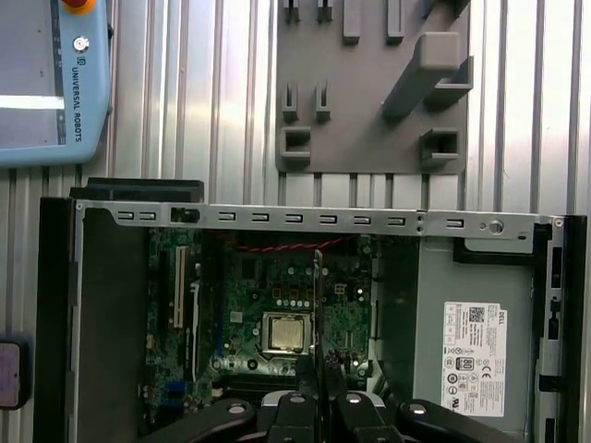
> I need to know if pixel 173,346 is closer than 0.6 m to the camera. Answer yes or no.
yes
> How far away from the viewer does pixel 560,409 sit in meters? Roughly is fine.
0.23 m
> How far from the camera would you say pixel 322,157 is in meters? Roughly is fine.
0.40 m
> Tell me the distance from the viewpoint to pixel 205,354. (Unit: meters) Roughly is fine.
0.34 m
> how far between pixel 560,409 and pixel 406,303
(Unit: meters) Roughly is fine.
0.11 m
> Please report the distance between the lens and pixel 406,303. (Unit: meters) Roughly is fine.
0.28 m
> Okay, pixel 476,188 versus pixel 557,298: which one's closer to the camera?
pixel 557,298
